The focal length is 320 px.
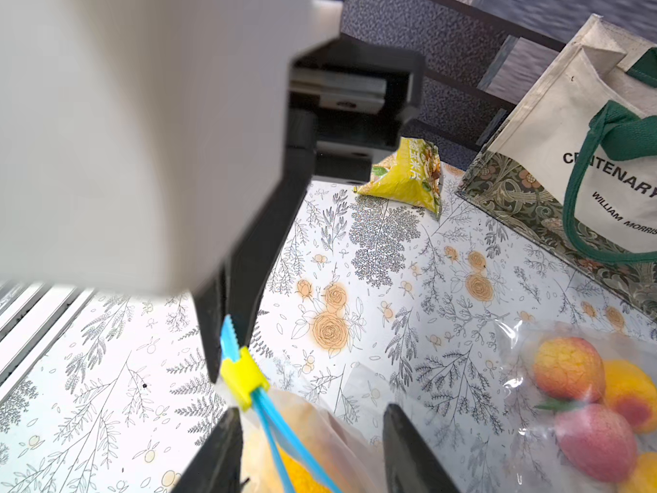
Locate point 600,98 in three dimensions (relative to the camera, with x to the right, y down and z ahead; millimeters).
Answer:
(280, -143, 350)

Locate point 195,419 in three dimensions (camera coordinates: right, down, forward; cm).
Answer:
(-12.6, 15.1, 29.9)

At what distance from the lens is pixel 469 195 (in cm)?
53.6

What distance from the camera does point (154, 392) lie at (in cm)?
30.2

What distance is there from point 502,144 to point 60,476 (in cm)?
58.8

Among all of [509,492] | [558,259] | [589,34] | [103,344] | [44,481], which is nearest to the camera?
[44,481]

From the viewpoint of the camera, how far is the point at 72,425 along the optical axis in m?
0.27

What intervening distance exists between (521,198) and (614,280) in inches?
6.60

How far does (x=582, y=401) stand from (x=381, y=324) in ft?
0.69

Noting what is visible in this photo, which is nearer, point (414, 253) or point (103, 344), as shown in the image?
point (103, 344)

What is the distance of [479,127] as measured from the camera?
1.878 ft

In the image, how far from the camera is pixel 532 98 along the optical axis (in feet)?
1.32

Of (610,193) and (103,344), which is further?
(610,193)

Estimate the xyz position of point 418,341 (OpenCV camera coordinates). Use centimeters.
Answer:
(10.5, 10.5, 39.5)

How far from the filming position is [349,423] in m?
0.33

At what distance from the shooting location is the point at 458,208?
0.52 m

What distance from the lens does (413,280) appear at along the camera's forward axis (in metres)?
0.44

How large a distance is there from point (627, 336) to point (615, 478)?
0.21 metres

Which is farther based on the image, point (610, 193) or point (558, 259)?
point (558, 259)

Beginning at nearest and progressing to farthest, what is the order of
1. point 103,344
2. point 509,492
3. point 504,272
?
1. point 103,344
2. point 509,492
3. point 504,272

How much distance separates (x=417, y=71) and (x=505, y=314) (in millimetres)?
428

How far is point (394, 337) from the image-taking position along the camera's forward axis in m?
0.39

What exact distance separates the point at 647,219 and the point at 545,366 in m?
0.20
